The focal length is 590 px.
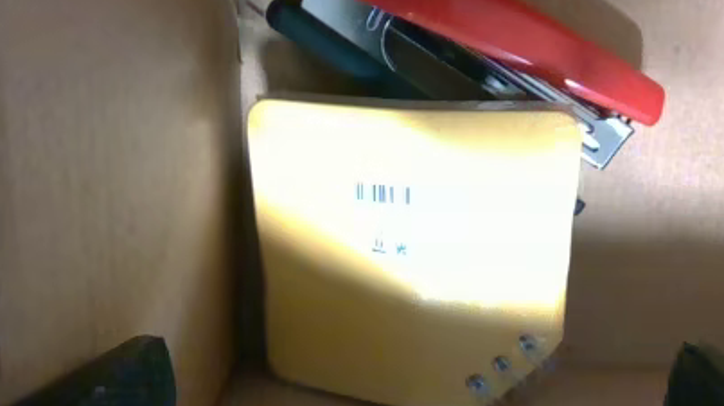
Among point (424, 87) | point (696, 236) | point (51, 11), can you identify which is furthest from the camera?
point (696, 236)

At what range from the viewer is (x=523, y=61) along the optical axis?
132 mm

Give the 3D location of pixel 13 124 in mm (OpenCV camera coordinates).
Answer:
(-44, -10, 76)

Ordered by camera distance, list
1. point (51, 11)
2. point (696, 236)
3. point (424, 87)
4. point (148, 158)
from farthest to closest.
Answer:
point (696, 236)
point (424, 87)
point (148, 158)
point (51, 11)

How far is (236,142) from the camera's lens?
0.16 m

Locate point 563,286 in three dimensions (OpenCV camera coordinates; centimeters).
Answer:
(4.9, 2.0, 14.1)

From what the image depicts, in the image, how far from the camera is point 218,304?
0.510 feet

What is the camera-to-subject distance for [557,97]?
0.14 meters

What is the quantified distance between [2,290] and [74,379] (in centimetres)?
1.5

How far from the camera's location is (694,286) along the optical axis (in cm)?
16.7

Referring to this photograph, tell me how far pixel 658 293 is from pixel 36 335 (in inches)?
6.18

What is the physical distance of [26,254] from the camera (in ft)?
0.27

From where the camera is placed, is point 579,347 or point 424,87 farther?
point 579,347

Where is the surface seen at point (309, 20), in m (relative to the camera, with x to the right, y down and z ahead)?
(-0.012, -0.044, 0.140)

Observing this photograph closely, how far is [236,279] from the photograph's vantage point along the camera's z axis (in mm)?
168

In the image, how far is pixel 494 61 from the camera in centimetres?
13.5

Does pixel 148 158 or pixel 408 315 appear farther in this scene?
pixel 408 315

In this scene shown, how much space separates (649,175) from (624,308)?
0.04 meters

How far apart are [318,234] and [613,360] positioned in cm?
10.1

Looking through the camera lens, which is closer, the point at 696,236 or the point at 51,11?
the point at 51,11

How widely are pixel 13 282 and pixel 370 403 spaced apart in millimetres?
105

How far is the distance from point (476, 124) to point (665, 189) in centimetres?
6.9

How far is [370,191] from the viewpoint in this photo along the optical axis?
140mm
